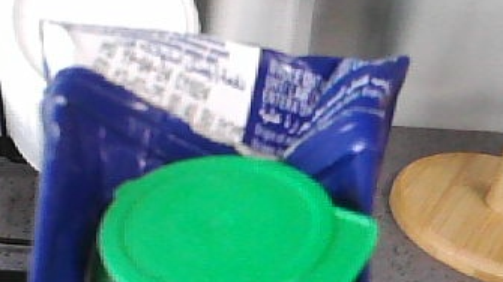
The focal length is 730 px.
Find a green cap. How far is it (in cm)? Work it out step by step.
Location: (221, 243)
Opposite edges: (99, 246), (373, 246)
Apparent size = 373 − 99 = 274 px
Physical size ≈ 3.2 cm
Depth = focal length × physical size / apparent size = 730 × 3.2 / 274 = 8.5 cm
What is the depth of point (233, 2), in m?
0.51
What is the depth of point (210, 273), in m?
0.08
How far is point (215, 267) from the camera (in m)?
0.08
